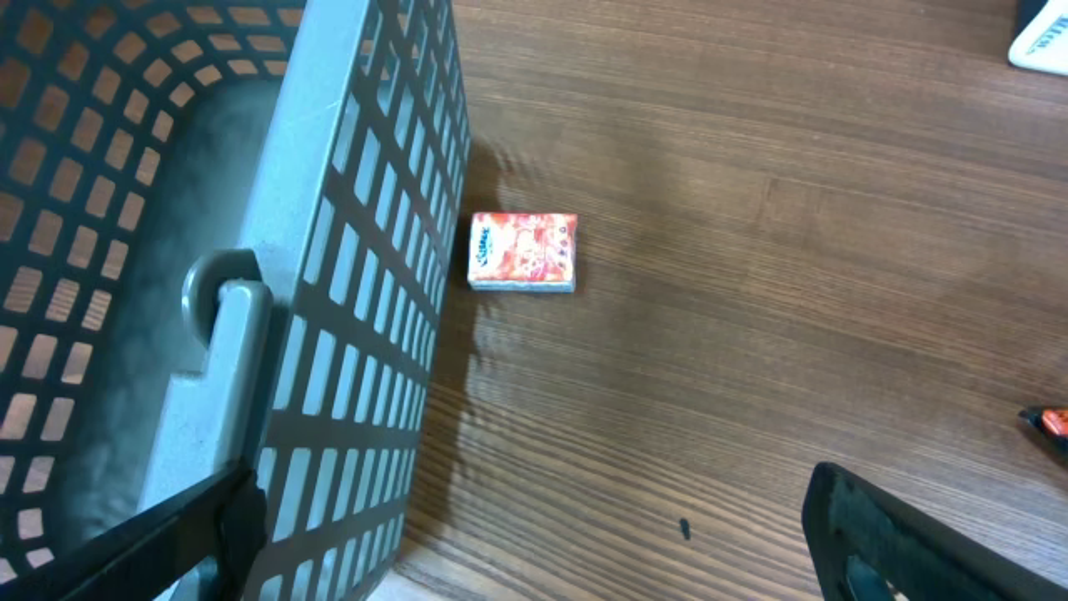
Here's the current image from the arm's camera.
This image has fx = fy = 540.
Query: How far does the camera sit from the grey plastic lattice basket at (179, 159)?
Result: It's about 40.4 cm away.
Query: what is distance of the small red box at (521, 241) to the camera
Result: Depth: 37.1 cm.
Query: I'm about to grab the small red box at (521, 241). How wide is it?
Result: My estimate is 7.2 cm.
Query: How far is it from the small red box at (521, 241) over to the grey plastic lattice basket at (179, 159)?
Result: Straight line: 27.0 cm.
